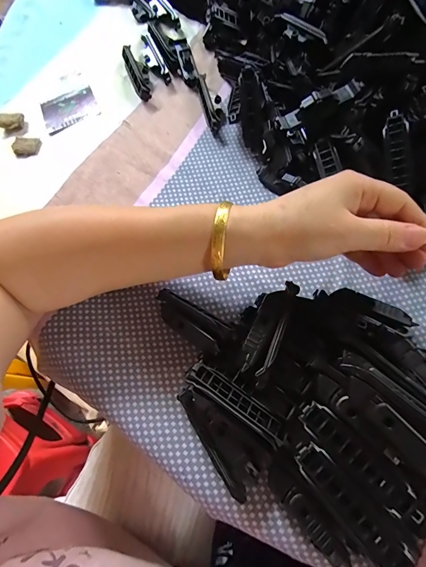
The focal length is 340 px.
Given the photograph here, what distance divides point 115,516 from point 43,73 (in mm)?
501

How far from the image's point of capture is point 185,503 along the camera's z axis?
31.8 centimetres

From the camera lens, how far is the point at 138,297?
291 mm

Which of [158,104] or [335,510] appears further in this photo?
[158,104]

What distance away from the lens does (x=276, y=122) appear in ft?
1.038

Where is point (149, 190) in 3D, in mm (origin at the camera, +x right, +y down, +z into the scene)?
(-62, -92, 332)

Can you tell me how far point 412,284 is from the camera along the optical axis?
0.287m

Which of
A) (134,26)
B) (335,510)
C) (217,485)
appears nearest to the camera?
(335,510)

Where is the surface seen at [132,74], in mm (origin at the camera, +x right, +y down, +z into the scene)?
(-93, -241, 387)

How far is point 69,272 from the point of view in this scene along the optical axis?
9.81 inches

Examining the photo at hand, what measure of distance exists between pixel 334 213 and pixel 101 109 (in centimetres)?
29.7

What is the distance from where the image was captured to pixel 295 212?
0.203 metres

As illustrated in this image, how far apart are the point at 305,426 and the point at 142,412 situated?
119 mm

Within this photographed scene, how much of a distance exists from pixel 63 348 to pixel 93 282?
63 mm

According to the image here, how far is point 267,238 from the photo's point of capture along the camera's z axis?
0.210 meters

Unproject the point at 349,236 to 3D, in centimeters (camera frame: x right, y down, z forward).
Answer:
(8.3, -2.9, 20.5)

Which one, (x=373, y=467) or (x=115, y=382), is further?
(x=115, y=382)

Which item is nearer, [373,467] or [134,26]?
[373,467]

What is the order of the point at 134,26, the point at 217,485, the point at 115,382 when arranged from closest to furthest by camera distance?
the point at 217,485, the point at 115,382, the point at 134,26

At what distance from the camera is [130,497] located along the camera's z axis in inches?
12.34

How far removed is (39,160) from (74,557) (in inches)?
14.22

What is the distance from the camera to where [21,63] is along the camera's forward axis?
0.420m

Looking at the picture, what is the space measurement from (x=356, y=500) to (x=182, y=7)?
22.49 inches
